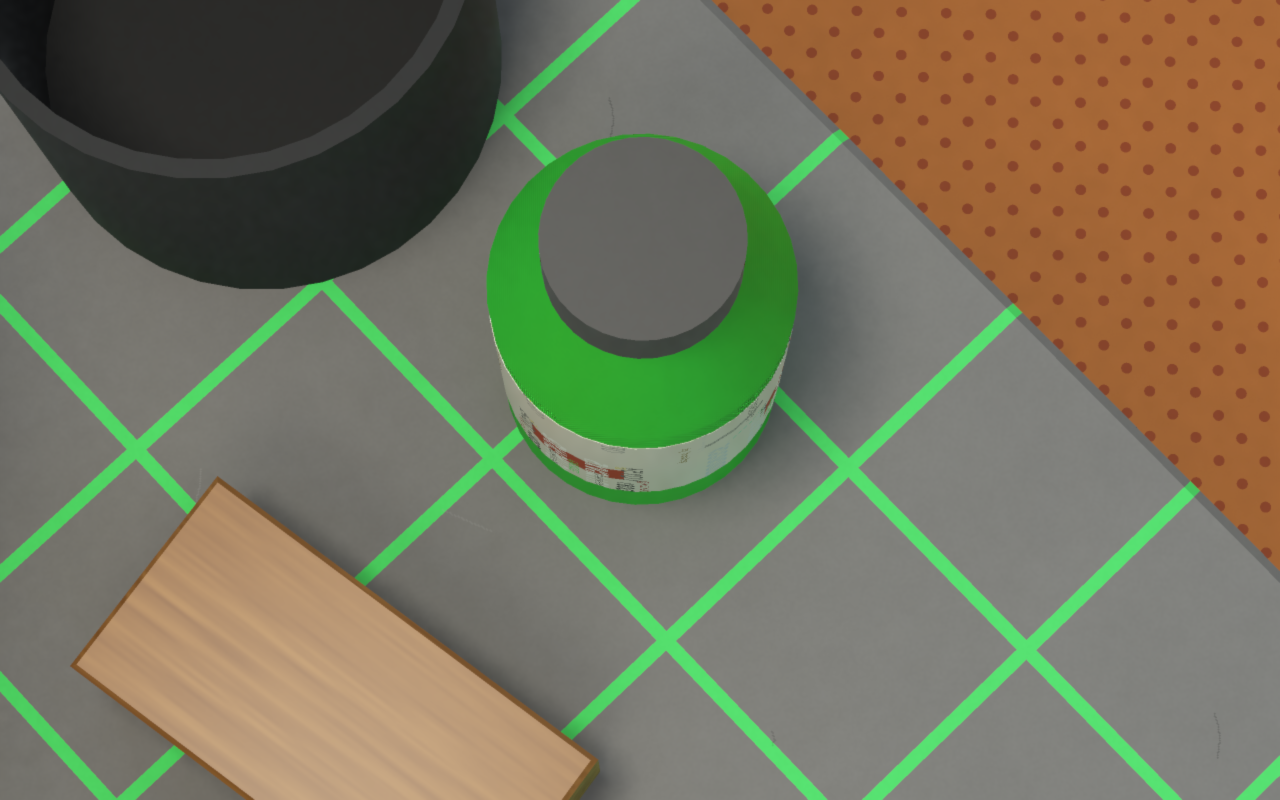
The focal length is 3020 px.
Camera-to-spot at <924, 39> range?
Roughly 55.3 in from the viewpoint.
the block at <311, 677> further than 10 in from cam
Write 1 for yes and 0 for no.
1
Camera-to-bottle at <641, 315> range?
16.9 in.
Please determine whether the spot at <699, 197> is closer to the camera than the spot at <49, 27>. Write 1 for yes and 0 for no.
1
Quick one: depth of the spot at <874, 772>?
Estimated at 20.2 in.
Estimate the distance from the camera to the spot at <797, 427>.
Depth: 20.6 in.
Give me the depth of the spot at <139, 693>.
It's 19.1 in away.
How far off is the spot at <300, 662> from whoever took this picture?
The depth is 19.1 in.
